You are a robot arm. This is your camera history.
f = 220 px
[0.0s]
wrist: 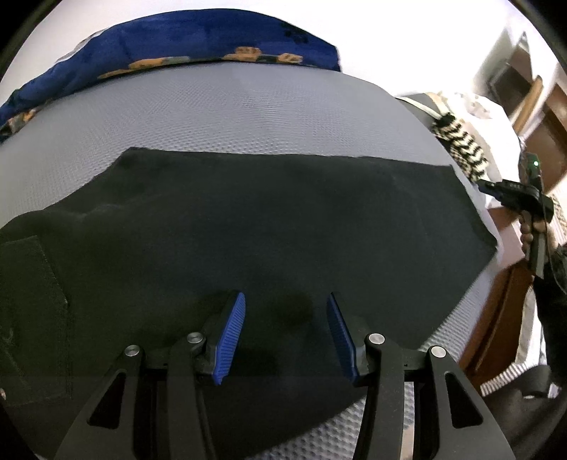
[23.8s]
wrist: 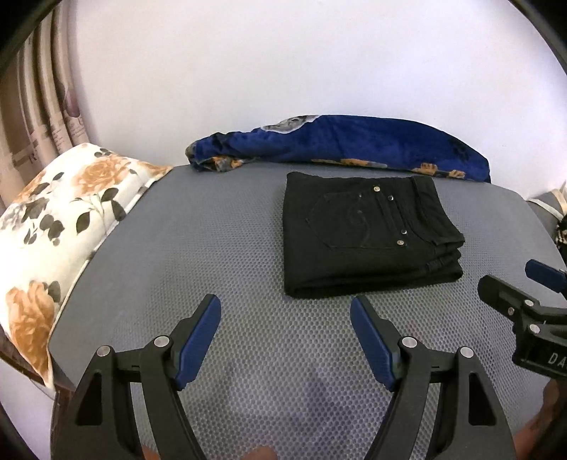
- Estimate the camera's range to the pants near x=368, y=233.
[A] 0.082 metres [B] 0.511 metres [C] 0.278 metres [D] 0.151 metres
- C
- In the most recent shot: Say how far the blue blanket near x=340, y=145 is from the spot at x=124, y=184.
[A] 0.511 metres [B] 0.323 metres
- A
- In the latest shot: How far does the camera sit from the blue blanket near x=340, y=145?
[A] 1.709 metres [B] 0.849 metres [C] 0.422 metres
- C
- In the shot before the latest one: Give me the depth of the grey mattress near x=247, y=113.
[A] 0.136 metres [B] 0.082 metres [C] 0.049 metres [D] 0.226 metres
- D
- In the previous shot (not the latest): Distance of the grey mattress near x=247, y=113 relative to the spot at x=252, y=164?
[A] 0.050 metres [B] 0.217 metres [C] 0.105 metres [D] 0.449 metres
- C
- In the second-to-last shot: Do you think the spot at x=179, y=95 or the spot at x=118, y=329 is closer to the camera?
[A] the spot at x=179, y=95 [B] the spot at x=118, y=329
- B
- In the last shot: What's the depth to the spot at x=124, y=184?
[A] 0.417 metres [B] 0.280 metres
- A
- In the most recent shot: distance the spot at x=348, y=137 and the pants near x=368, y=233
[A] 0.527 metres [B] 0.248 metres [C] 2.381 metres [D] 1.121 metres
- B
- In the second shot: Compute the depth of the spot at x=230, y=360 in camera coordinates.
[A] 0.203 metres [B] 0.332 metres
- A
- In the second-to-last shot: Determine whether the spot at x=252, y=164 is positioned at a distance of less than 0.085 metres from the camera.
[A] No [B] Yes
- A
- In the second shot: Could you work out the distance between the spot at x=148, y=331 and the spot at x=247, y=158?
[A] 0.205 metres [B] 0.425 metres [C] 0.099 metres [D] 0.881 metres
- B
